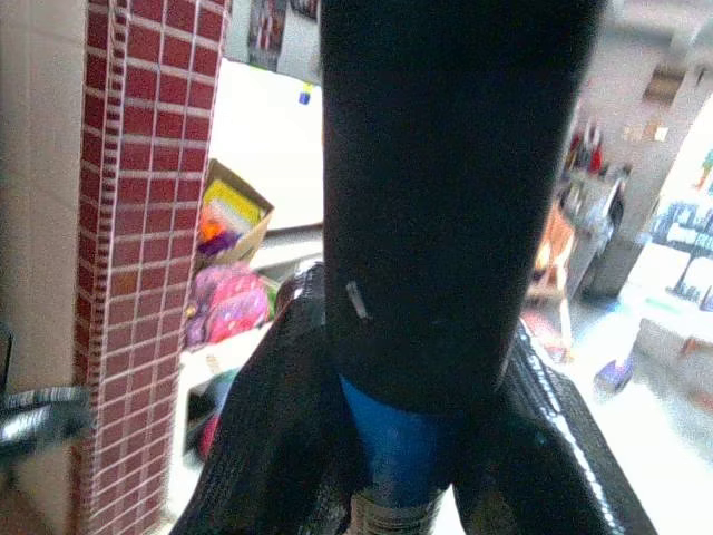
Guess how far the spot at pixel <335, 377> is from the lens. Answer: 6.2 cm
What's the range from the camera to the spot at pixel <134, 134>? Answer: 63.2 cm
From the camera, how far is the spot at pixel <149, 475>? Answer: 92.8 cm
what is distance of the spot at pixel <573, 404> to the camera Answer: 6.1 cm
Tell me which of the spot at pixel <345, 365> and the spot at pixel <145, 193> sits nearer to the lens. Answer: the spot at pixel <345, 365>
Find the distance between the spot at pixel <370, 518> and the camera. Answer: 7.3 cm
